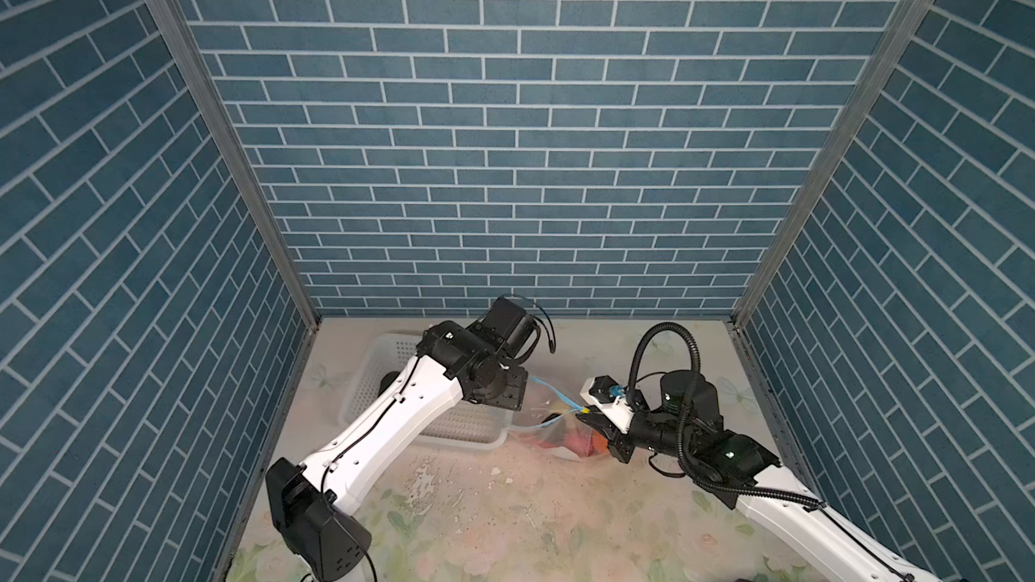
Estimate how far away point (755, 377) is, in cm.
116.5
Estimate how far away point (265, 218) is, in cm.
99.6
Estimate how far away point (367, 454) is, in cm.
45.8
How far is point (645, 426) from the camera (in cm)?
65.1
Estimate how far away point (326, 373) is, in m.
1.118
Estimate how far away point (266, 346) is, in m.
1.056
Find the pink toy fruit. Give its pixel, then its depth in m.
(581, 440), 0.791 m
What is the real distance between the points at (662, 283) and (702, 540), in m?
0.635
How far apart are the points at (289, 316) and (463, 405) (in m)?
0.524
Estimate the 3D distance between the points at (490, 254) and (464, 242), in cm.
7.1
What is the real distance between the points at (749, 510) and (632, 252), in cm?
72.8
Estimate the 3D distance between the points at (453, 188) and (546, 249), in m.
0.272
